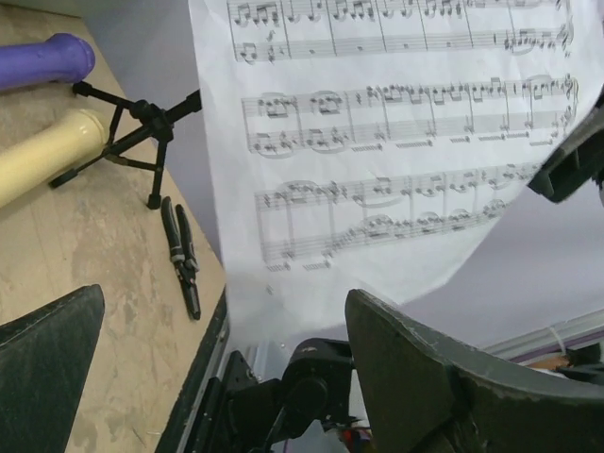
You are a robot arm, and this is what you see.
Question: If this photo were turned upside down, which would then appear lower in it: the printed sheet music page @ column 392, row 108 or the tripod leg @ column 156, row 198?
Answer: the printed sheet music page

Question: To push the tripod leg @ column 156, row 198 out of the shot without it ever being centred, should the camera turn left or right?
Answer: right

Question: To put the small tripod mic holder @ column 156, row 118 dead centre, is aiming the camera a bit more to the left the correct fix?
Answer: yes

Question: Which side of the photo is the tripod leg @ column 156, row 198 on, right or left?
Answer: left

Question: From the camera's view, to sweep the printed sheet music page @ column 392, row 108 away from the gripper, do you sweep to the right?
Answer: yes

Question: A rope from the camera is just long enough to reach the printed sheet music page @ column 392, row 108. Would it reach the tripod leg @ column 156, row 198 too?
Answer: no

